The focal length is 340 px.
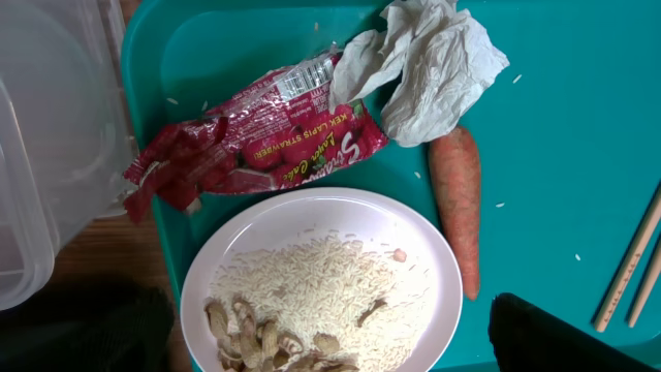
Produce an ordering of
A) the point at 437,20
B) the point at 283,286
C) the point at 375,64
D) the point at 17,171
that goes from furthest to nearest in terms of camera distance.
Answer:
the point at 283,286 → the point at 375,64 → the point at 437,20 → the point at 17,171

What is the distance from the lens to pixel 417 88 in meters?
0.157

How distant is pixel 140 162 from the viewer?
0.553ft

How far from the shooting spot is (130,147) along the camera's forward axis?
7.61 inches

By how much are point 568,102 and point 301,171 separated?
0.175 meters

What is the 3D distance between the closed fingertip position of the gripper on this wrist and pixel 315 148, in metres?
0.108

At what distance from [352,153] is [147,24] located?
122 millimetres

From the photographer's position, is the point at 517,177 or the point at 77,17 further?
the point at 517,177

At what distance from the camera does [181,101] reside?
189 millimetres

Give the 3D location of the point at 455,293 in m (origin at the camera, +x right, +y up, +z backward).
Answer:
(0.085, -0.073, -0.229)

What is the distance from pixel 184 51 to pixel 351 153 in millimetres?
106

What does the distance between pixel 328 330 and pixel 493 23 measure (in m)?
0.222

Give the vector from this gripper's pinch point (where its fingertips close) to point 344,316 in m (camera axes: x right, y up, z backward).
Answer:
(0.010, -0.057, -0.139)

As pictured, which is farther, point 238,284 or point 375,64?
point 238,284

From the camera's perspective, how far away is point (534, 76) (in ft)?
0.668

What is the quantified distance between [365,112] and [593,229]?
0.665ft

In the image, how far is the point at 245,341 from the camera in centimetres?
23.1

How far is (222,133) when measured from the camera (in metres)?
0.175

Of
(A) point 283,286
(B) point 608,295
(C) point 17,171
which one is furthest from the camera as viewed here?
(B) point 608,295

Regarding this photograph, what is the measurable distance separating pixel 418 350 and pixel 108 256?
9.03 inches

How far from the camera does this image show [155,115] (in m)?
0.184

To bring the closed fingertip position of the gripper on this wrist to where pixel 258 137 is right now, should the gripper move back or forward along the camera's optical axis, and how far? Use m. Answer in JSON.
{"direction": "forward", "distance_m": 0.085}

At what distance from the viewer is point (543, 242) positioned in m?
0.245

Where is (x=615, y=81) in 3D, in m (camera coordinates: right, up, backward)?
(0.179, 0.067, -0.210)

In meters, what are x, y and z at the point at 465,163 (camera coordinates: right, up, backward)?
(0.076, 0.013, -0.191)

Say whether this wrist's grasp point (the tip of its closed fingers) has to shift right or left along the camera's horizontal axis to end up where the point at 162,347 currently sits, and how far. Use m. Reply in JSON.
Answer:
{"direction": "left", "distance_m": 0.046}
